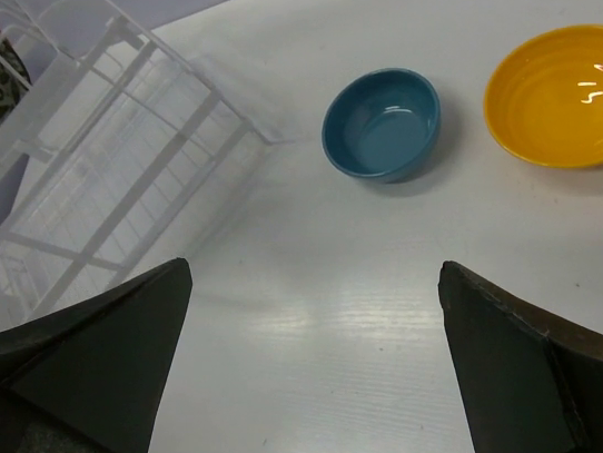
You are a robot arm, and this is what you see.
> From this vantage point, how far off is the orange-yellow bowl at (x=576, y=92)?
Approx. 13.6 inches.
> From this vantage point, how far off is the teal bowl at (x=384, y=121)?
Approx. 17.5 inches.
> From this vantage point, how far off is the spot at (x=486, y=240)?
Approx. 14.4 inches.
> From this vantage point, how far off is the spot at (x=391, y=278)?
Approx. 15.6 inches.
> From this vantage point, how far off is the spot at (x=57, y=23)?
Approx. 30.1 inches.
